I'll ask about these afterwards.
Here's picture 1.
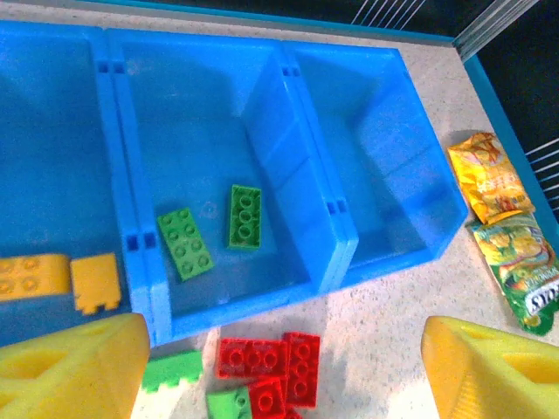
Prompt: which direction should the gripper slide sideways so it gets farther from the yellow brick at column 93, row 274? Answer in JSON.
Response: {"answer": "right"}

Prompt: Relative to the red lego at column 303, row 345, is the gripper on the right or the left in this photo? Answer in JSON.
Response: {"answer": "left"}

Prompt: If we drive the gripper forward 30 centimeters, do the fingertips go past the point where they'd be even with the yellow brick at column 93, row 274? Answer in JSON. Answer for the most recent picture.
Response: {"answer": true}

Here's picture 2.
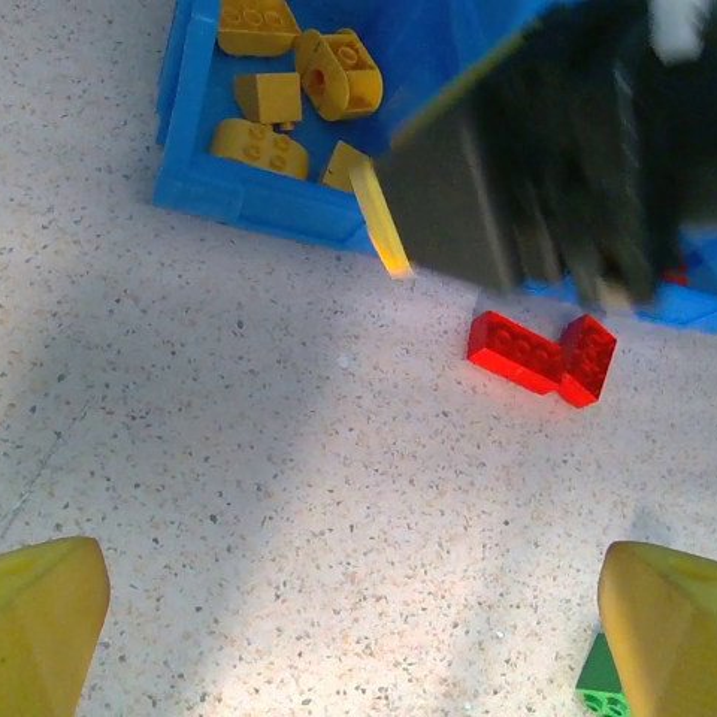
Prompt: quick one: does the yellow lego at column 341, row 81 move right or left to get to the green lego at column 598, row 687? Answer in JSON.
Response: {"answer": "right"}

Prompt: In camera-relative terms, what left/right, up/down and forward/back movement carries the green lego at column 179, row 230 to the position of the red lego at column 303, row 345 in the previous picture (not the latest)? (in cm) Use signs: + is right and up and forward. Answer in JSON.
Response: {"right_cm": 11.6, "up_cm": -11.1, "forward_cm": 0.9}

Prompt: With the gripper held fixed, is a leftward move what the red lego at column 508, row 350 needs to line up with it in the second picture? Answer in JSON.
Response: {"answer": true}

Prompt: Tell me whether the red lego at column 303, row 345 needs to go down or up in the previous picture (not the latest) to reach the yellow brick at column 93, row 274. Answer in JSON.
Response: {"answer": "up"}

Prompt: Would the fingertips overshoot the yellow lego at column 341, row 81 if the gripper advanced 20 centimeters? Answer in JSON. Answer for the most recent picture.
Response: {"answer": false}

